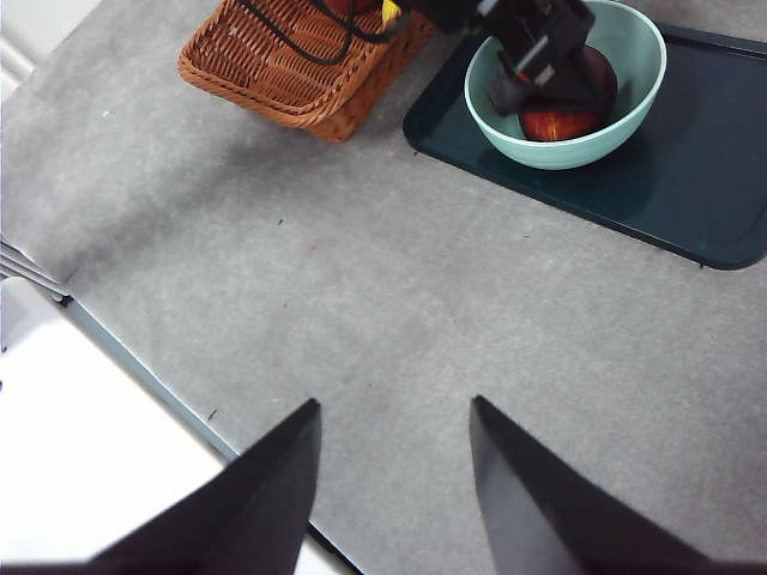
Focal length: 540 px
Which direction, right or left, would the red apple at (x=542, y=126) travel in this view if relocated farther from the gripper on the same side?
right
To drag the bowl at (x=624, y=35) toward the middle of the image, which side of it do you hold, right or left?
left
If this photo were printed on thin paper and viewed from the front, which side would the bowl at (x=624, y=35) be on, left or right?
right
